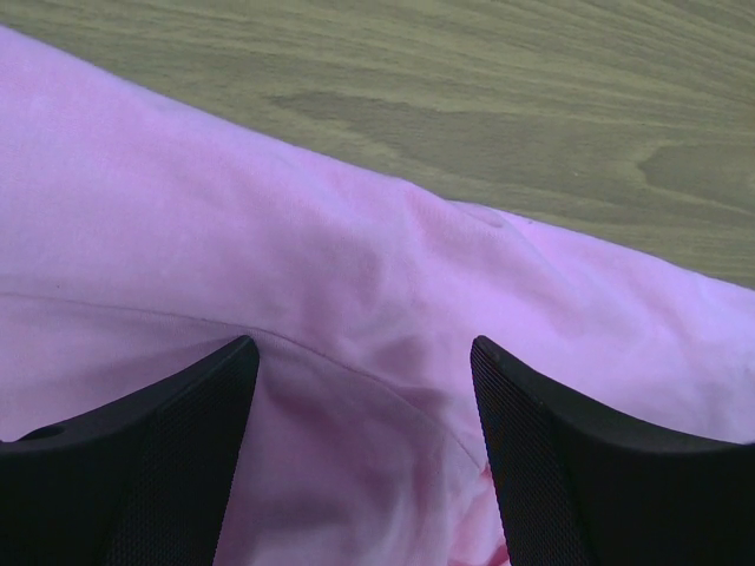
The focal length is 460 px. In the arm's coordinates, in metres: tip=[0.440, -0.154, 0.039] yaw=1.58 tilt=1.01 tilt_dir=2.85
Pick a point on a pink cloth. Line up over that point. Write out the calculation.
Pink cloth: pixel (354, 271)
Going straight down, the gripper lands at: (350, 345)
Offset right in the image: about 0.000 m
Offset up in the image: about 0.025 m
Image right, in the arm's axes = (cos(yaw), sin(yaw)) = (cos(1.58), sin(1.58)) = (-0.009, 1.000)
Image up, in the arm's axes = (-sin(yaw), cos(yaw)) = (-1.000, -0.009)
Move = offset right * image right + offset up * image up = 0.000 * (-0.009, 1.000) + 0.025 * (-1.000, -0.009) = (-0.025, 0.000) m
Target = tip + move = (0.440, -0.154) + (-0.025, 0.000) = (0.415, -0.154) m
Distance to move = sqrt((-0.025)^2 + 0.000^2) = 0.025 m
Lined up before moving (within 0.02 m)? 0.025 >= 0.02, so no
